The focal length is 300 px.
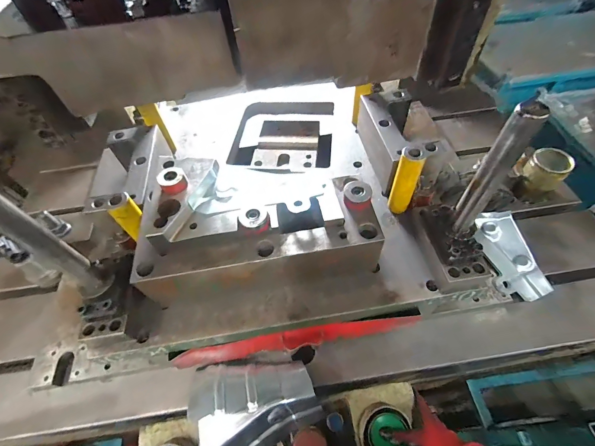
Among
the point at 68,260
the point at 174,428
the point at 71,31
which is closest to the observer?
the point at 71,31

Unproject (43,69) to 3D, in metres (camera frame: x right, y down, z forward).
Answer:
(-0.195, -0.118, 0.231)

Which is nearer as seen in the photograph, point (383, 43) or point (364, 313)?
point (383, 43)

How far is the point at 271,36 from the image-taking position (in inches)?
7.36

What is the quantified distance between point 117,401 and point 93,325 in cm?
19.8

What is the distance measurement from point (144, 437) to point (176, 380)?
0.357 ft

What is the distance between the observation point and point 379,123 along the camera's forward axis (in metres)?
0.61

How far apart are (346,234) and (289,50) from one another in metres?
0.30

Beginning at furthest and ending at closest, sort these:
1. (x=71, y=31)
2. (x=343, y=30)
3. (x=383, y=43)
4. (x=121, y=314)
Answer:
1. (x=121, y=314)
2. (x=383, y=43)
3. (x=71, y=31)
4. (x=343, y=30)

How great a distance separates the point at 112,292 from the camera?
482mm

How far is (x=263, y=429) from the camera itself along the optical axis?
483mm

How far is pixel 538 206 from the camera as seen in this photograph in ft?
2.47

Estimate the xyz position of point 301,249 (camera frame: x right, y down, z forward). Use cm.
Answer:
(0.6, 3.9, 45.2)

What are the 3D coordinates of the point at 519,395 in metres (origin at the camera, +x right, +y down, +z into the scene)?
(1.069, 0.830, 1.446)

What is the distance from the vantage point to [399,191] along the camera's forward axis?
55.8cm

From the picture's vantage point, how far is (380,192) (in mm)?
639

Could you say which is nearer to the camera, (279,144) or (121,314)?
(121,314)

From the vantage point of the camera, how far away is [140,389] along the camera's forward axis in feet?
1.93

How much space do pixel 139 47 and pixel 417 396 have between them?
66.4 centimetres

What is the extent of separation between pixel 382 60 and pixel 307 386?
18.96 inches

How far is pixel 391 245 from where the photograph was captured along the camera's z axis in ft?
1.83

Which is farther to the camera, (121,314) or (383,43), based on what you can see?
(121,314)

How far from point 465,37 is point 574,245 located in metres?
0.58
